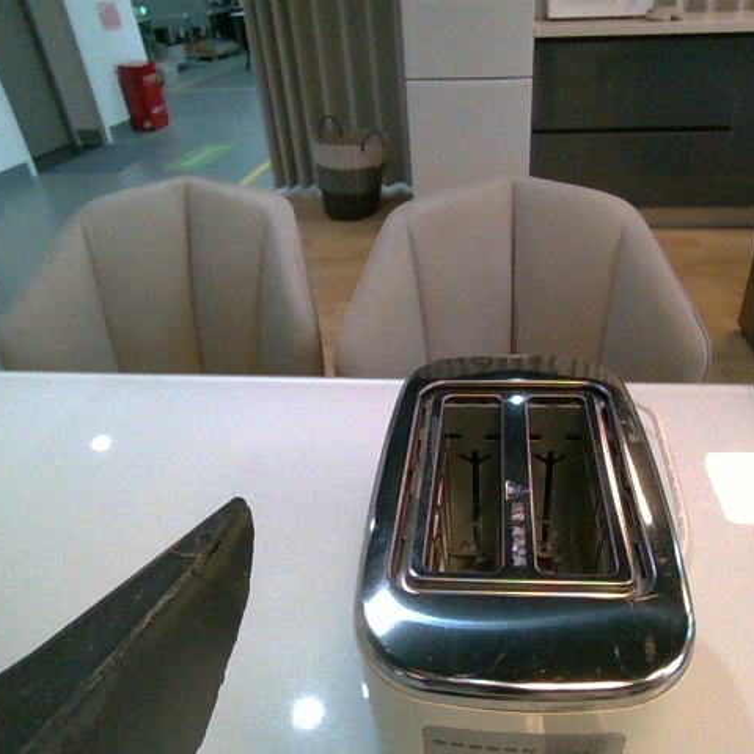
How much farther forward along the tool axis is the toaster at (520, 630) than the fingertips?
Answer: About 3.8 inches, forward only.
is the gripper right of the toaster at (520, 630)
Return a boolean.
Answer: false
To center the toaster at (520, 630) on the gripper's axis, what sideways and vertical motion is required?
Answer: The gripper should go 0.7 inches to the right and 5.9 inches down.
